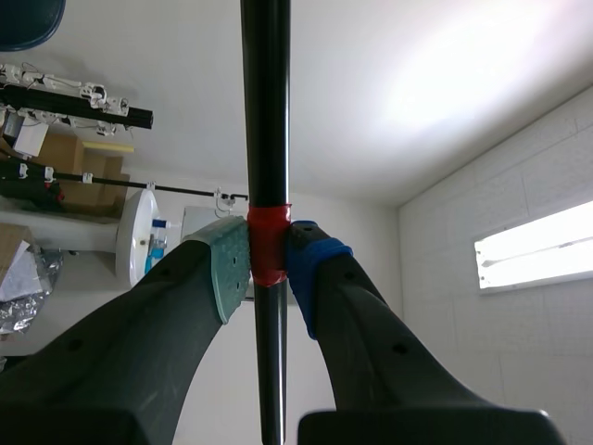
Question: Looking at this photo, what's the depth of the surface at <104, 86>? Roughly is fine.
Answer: 165 cm

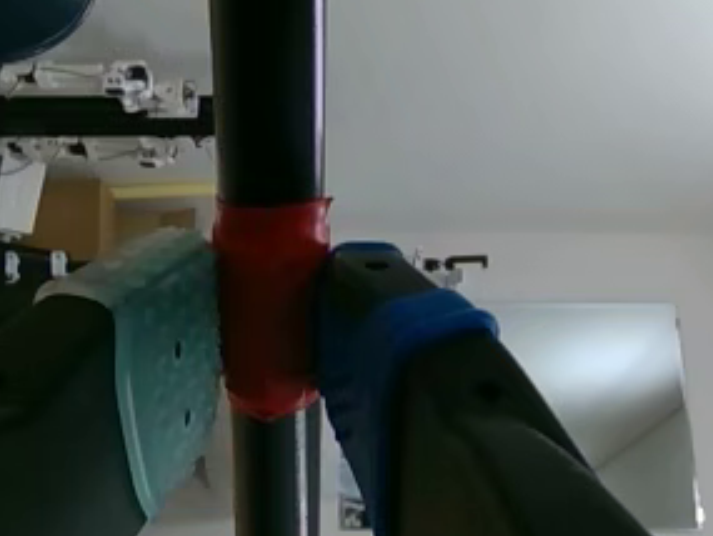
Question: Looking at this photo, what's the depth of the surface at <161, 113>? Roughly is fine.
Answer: 198 cm

